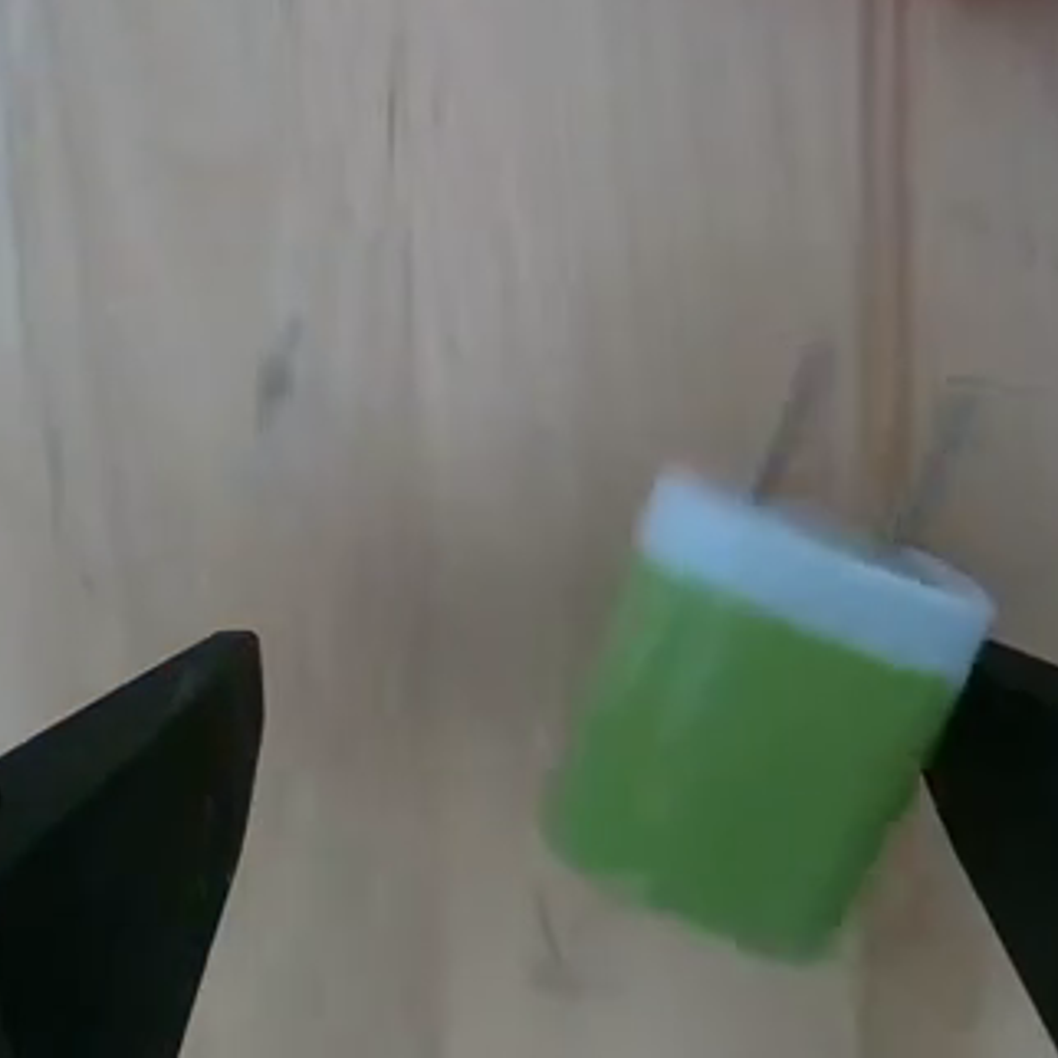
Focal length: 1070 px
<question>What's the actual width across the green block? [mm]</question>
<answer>approx. 28 mm</answer>
